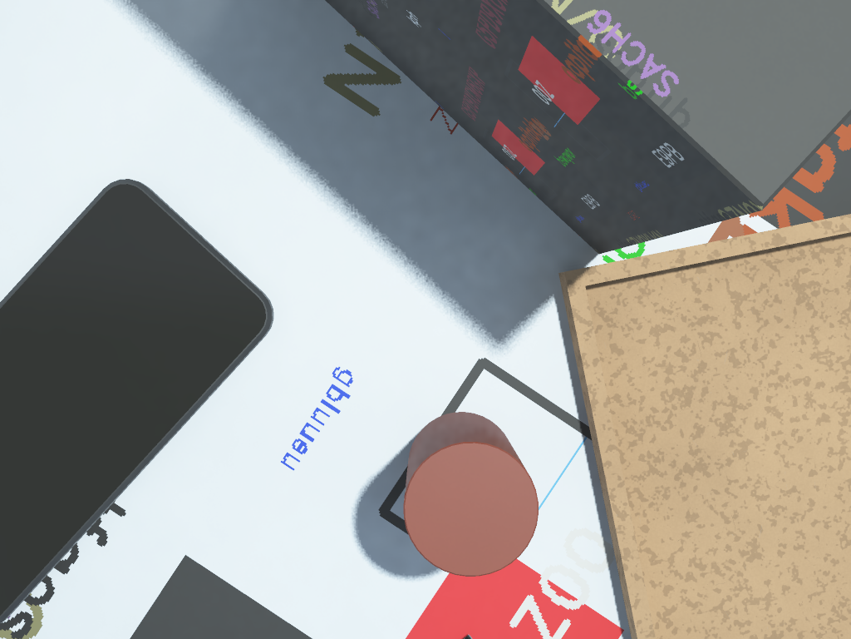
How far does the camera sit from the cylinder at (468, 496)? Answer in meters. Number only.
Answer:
0.33
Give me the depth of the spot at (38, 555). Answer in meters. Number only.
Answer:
0.41
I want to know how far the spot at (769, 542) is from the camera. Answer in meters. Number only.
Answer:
0.42
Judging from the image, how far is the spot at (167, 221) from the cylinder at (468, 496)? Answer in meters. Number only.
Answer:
0.16
